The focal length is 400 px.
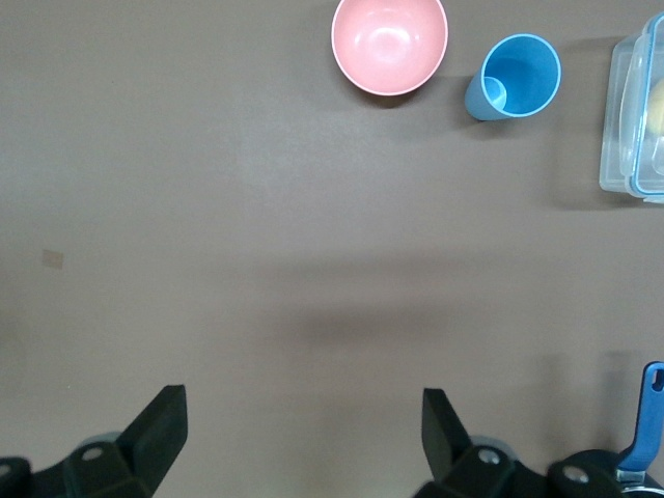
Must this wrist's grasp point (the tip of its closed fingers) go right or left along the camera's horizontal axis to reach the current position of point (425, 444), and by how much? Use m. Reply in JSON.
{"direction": "right", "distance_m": 0.043}

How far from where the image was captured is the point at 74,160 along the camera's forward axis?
0.543 meters

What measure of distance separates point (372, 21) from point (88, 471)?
1.750ft

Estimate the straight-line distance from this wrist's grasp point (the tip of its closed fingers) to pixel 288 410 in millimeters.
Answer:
463

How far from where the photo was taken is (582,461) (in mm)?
576

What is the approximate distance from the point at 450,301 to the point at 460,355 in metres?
0.081

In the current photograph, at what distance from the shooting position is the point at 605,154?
52.1 cm

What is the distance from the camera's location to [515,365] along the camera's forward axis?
22.52 inches

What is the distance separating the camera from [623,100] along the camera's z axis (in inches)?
19.04

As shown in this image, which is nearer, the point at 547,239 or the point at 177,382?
the point at 547,239

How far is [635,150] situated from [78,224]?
2.343 feet

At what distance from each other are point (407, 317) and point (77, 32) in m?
0.582

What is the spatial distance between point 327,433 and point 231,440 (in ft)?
0.472

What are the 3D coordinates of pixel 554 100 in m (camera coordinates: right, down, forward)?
(0.288, -0.197, 0.521)

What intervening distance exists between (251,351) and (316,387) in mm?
108

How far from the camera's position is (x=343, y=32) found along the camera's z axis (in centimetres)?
48.4

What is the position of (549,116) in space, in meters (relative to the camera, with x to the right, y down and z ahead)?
(0.282, -0.176, 0.523)

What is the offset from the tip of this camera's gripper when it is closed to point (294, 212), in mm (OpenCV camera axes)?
(-44, -112, 383)

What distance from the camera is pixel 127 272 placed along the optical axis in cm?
56.4

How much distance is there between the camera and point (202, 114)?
1.743ft

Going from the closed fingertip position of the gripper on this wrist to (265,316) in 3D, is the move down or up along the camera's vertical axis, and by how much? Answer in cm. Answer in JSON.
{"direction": "down", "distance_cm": 3.4}

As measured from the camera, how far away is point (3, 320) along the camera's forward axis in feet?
1.896

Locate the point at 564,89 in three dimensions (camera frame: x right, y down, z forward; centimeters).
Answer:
(30.0, -21.0, 51.8)

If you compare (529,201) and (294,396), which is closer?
(529,201)

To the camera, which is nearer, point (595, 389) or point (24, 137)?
point (24, 137)
